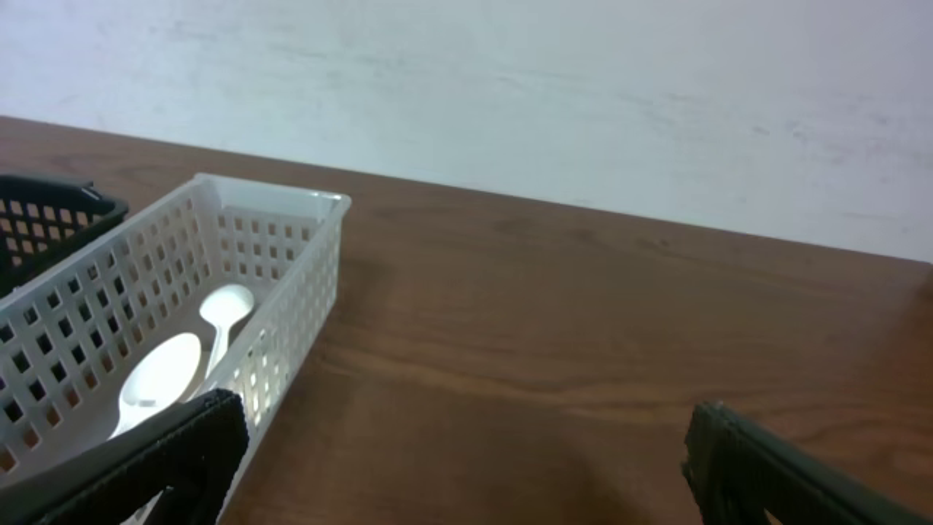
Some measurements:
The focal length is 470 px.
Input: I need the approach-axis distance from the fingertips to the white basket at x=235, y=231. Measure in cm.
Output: 27.3 cm
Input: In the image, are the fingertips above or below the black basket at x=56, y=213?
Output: below
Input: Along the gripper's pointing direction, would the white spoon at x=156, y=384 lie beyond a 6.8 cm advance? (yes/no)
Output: yes
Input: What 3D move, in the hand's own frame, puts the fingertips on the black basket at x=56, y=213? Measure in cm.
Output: 28.5 cm left, 3.5 cm down and 23.7 cm forward
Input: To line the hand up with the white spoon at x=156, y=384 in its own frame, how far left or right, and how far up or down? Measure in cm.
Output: 18.6 cm left and 11.5 cm down
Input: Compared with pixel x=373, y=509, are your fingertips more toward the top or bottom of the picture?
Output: top
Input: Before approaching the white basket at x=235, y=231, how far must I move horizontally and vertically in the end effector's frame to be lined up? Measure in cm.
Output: 18.0 cm left and 6.1 cm down
